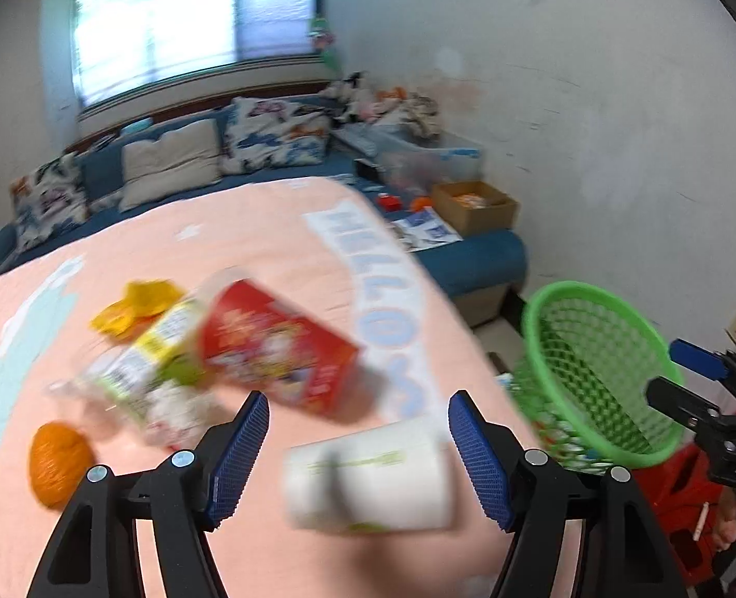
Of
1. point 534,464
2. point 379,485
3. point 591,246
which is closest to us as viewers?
point 534,464

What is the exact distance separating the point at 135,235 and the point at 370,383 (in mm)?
471

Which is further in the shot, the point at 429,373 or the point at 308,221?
the point at 308,221

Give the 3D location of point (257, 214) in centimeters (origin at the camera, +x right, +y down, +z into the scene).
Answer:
(-17.3, -13.5, 46.9)

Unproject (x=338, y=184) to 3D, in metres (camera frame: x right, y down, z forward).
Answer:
(-0.053, -0.213, 0.566)

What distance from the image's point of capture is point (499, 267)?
982mm

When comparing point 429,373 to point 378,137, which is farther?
point 378,137

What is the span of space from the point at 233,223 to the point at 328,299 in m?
0.235

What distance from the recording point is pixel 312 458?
150 millimetres

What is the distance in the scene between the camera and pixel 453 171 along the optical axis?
1116mm

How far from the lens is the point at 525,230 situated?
105.1cm

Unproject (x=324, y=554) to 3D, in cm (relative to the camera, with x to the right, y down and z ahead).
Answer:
(-2.5, 15.6, 14.8)

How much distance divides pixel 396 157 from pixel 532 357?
107.2 cm

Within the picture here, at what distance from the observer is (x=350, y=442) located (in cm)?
15.8

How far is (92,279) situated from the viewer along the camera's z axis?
13.55 inches

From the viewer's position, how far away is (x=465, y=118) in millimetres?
1127

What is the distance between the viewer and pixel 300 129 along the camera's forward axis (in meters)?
1.594

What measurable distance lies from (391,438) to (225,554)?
13.6cm

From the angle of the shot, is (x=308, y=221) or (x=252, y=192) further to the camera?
(x=252, y=192)

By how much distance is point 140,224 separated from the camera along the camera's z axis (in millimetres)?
457

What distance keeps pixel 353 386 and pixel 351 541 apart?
122 mm

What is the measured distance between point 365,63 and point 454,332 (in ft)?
6.596

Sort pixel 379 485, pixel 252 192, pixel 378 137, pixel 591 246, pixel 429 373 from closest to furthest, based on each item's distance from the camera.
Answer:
pixel 379 485, pixel 429 373, pixel 252 192, pixel 591 246, pixel 378 137
